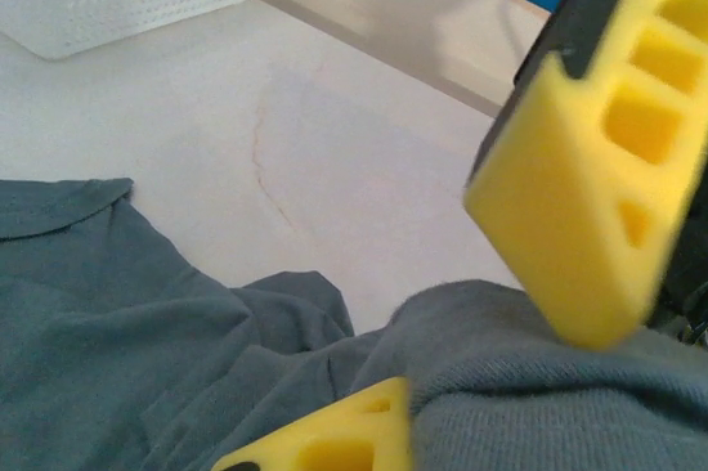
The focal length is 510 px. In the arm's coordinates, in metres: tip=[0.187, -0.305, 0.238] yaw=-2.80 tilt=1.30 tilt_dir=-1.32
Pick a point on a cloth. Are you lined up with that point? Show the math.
Cloth: at (605, 425)
Spot straight below the gripper: below the image
Gap right in the image ≈ 0.009 m
Gap up in the image ≈ -0.020 m (measured in the arm's xy plane; from this camera angle, the point appears above the landing spot)
Image right, in the arm's axes = (cos(yaw), sin(yaw)) = (cos(-2.80), sin(-2.80)) = (-0.942, -0.335)
Image up, in the arm's axes = (-sin(yaw), cos(yaw)) = (0.335, -0.942)
Move = gap right * image right + gap up * image up = 0.009 * (-0.942, -0.335) + (-0.020) * (0.335, -0.942) = (-0.015, 0.016) m
New position = tip + move = (0.187, -0.305) + (-0.015, 0.016) = (0.172, -0.289) m
Length of the move = sqrt((-0.015)^2 + 0.016^2) = 0.022 m
Lined up (within 0.02 m)? 0.022 >= 0.02, so no
